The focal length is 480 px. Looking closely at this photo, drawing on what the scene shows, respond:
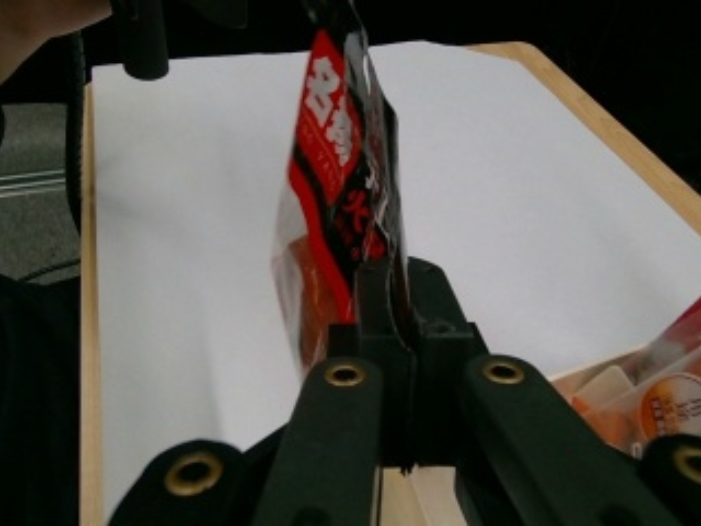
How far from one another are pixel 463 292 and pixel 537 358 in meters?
0.07

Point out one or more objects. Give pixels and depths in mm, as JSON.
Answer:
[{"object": "white sheet", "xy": [189, 220], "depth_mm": 387}]

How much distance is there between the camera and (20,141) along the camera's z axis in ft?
4.62

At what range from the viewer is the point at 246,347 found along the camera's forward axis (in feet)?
1.05

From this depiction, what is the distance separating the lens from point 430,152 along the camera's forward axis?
0.47m

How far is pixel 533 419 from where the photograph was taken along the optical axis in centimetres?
6.2

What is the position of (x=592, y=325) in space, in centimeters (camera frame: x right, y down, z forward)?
(18.2, 4.7, 35.5)

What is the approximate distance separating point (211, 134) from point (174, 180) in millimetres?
70

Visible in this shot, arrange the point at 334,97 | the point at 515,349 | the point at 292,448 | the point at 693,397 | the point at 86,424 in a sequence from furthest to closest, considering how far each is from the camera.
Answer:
the point at 515,349 → the point at 86,424 → the point at 693,397 → the point at 334,97 → the point at 292,448

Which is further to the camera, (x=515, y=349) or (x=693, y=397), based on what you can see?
(x=515, y=349)

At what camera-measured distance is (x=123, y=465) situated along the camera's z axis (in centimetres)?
26.8

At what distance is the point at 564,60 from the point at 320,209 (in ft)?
5.39

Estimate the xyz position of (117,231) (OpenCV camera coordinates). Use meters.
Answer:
(-0.183, -0.025, 0.374)

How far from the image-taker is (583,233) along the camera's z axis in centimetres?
41.7

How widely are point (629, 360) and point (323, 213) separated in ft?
0.73

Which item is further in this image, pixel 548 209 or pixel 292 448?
pixel 548 209

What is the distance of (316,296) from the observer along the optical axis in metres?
0.17

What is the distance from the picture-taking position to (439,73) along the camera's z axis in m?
0.57
